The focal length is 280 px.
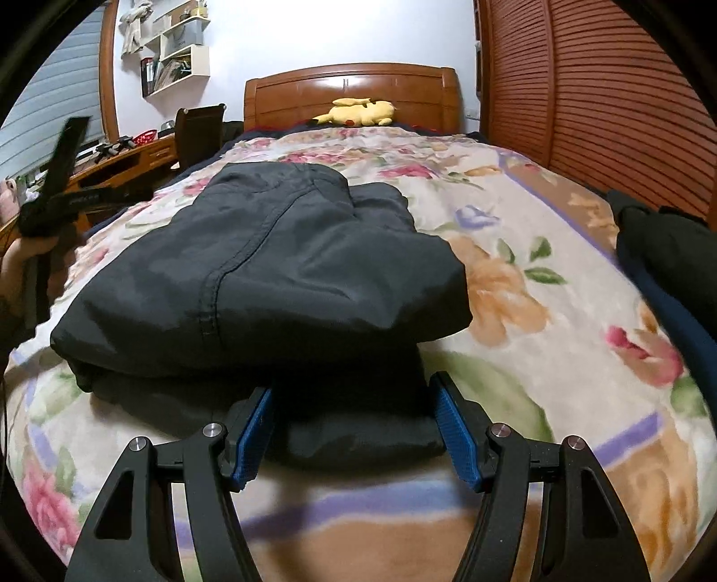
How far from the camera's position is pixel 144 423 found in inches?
4.58

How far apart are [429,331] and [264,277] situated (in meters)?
0.064

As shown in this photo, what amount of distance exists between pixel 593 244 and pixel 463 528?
1.100 feet

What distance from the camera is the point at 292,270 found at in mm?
106

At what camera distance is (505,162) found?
19.62 inches

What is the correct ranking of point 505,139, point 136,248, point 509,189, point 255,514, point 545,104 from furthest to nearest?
point 505,139 → point 545,104 → point 509,189 → point 136,248 → point 255,514

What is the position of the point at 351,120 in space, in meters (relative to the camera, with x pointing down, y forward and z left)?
(-0.959, 1.287, 0.031)

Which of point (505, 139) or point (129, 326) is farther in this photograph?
point (505, 139)

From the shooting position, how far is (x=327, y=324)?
90 mm

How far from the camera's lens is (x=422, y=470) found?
4.28 inches

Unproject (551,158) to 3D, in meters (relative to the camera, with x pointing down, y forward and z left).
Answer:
(-0.447, 0.649, -0.621)

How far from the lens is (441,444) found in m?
0.099

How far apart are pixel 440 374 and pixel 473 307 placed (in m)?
0.106

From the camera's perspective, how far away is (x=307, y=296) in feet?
0.303

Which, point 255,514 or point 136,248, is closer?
point 255,514

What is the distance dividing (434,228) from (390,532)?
294 mm

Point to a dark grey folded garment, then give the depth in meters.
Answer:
[278, 269], 0.105 meters

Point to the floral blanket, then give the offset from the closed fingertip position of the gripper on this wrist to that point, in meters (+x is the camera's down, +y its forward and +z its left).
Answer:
(516, 251), offset (-0.087, 0.135, -0.170)

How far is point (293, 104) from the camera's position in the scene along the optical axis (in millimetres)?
1428
